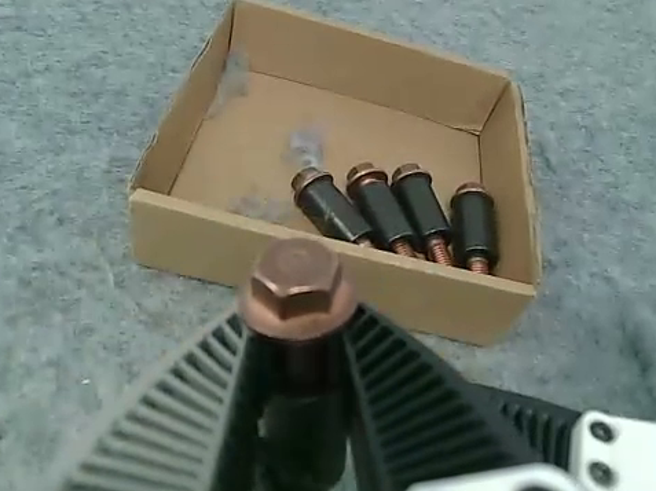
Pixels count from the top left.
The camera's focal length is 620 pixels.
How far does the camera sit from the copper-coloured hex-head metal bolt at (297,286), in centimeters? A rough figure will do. 11 cm
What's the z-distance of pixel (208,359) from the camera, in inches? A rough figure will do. 4 in
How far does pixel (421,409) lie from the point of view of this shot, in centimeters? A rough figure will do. 9 cm
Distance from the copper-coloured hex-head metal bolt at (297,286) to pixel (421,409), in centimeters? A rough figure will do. 3 cm
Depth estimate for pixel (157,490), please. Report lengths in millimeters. 80 mm
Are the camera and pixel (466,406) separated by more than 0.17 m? no
